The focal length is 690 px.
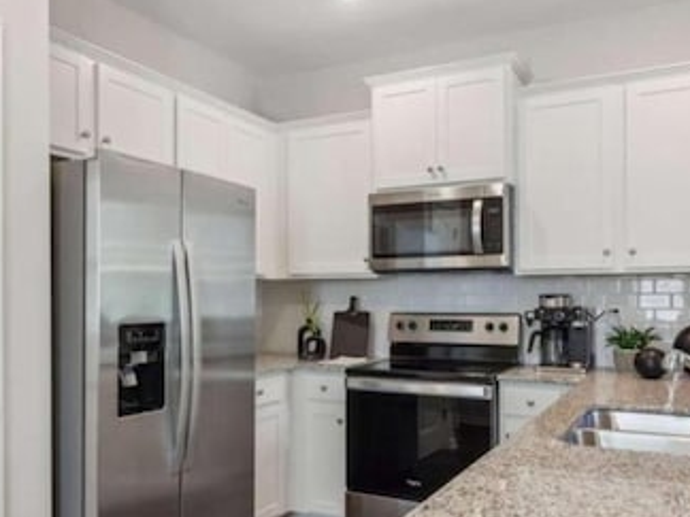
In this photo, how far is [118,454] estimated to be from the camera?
7.46 ft

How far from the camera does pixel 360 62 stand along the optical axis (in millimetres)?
4349

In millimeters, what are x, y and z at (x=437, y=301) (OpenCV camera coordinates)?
(532, 255, 3966)

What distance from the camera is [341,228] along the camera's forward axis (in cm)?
399

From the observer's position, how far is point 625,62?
3.67 m

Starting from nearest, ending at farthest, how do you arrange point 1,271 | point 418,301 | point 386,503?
point 1,271 → point 386,503 → point 418,301

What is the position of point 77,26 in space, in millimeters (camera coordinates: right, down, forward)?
(-1267, -1086, 3341)

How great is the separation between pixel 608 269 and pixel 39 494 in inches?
105

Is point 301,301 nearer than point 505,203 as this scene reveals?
No

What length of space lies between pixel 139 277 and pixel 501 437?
182 cm

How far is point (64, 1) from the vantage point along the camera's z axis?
329cm

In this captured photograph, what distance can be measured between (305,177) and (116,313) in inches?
79.1

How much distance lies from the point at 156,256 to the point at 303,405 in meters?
1.50

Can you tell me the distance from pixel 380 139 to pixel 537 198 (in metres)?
0.89

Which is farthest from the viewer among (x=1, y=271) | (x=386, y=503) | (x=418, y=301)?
(x=418, y=301)

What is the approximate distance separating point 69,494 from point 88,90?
162 cm

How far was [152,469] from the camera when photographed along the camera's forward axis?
94.8 inches

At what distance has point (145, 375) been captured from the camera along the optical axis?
8.01 ft

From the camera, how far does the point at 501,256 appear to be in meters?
3.41

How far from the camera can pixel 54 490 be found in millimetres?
2269

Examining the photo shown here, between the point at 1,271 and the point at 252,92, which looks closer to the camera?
the point at 1,271

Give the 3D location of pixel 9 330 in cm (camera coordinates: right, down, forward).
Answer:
(-102, 22, 205)
